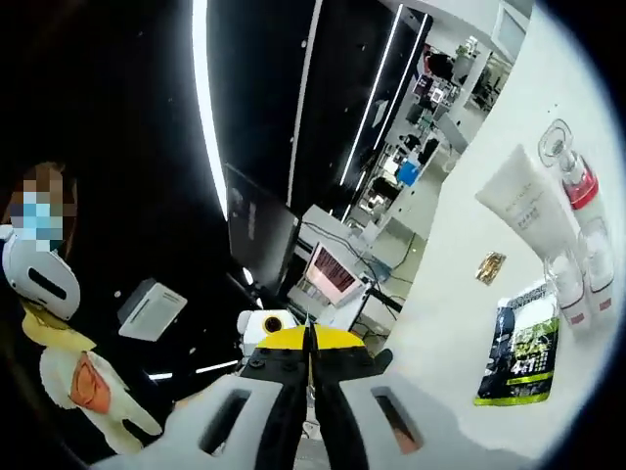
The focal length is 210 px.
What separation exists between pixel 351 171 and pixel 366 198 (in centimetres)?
91.9

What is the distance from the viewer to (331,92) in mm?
3027

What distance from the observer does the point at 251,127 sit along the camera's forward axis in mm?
2382

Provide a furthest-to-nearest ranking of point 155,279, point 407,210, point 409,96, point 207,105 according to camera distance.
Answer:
point 409,96, point 407,210, point 155,279, point 207,105

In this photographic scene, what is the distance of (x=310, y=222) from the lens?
4.891m

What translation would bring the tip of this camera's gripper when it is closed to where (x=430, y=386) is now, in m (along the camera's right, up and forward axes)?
(0.192, -0.198, 0.107)

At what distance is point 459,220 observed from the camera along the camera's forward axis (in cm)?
55.1

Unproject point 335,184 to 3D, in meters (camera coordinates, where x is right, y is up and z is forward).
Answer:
(0.707, 1.405, 5.527)

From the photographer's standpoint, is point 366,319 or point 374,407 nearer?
point 374,407

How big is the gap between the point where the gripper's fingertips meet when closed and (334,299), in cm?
85.7

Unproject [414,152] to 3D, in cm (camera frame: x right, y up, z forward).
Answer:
(163.7, 131.5, 277.2)

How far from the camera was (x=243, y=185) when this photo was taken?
2.337 ft

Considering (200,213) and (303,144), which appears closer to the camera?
(200,213)

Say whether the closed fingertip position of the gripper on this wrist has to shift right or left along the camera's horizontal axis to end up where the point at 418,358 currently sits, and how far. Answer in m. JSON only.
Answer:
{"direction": "right", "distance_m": 0.215}

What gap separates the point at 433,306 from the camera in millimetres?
423

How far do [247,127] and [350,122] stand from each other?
9.294 feet

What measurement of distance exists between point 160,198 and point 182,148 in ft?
1.982

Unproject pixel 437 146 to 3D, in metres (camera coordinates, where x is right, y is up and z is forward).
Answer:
(1.526, 1.071, 1.965)

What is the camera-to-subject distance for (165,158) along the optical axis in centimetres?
162.1

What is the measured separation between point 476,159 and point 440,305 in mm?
625

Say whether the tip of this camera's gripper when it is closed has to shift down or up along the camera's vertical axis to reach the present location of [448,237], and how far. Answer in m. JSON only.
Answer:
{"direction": "up", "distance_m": 0.050}

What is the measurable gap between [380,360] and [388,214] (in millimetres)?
3237

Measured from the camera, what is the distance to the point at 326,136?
12.728 feet

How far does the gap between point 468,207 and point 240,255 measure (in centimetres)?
107.5

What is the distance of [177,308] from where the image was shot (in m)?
2.577

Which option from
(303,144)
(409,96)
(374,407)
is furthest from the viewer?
(409,96)

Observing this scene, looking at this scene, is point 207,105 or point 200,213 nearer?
point 207,105
